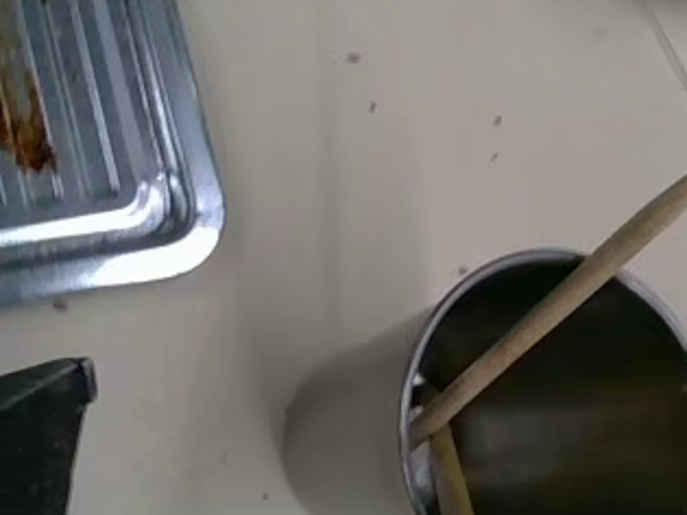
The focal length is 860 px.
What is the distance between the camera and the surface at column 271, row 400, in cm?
22.1 centimeters
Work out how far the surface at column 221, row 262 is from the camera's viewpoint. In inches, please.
8.8 inches
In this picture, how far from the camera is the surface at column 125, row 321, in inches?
8.4 inches
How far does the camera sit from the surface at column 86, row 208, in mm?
209 millimeters
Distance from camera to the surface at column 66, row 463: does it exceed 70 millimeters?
yes
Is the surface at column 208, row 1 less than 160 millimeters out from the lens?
no
